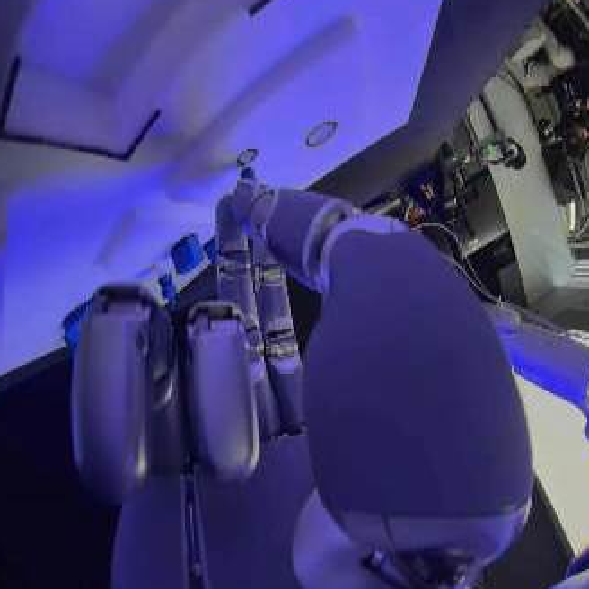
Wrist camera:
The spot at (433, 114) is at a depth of 220 mm.
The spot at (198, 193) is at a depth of 133 mm.
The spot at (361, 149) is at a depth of 223 mm.
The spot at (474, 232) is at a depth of 1152 mm.
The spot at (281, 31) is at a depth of 66 mm.
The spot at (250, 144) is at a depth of 117 mm.
